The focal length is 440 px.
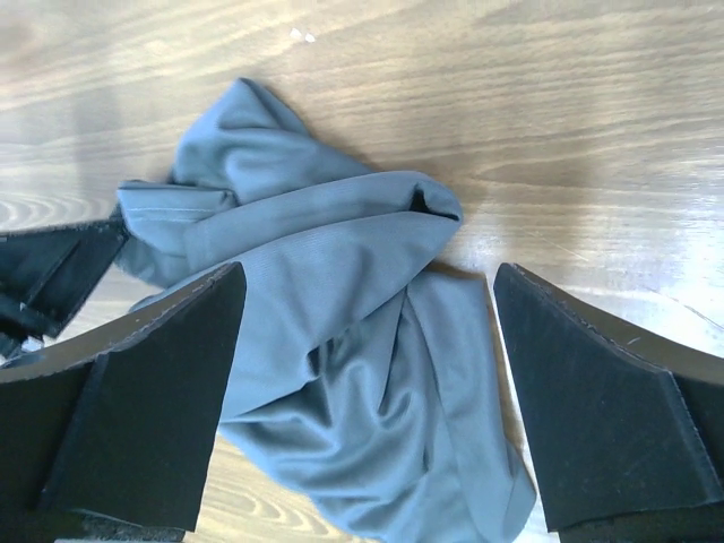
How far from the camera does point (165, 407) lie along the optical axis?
9.5 cm

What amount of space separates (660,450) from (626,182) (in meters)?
0.156

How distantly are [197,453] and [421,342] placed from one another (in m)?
0.145

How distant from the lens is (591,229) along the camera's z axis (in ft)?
0.663

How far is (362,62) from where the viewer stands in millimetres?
237

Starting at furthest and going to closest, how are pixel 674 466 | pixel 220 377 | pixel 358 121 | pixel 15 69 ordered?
pixel 15 69, pixel 358 121, pixel 220 377, pixel 674 466

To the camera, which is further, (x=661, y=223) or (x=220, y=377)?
(x=661, y=223)

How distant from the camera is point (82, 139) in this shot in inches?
13.67

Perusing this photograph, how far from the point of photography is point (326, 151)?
24.2 centimetres

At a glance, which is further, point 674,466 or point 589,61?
point 589,61

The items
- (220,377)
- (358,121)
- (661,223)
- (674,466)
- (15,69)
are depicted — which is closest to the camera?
(674,466)

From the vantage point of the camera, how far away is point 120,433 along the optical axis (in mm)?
79

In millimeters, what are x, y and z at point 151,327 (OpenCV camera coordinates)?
(-47, 15, 90)

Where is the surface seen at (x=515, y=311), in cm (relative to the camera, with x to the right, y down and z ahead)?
(4.4, 1.7, 13.3)

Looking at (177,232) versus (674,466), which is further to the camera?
(177,232)

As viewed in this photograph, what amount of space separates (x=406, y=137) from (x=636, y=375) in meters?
0.182

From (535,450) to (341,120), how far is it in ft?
0.638

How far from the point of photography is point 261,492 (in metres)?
0.324

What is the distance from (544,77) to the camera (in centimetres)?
20.1

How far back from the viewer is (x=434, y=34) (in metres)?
0.219

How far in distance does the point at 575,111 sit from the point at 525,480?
0.630 feet

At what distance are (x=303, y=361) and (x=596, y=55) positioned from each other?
7.89 inches

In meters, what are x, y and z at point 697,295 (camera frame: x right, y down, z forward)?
(0.143, 0.018, 0.188)
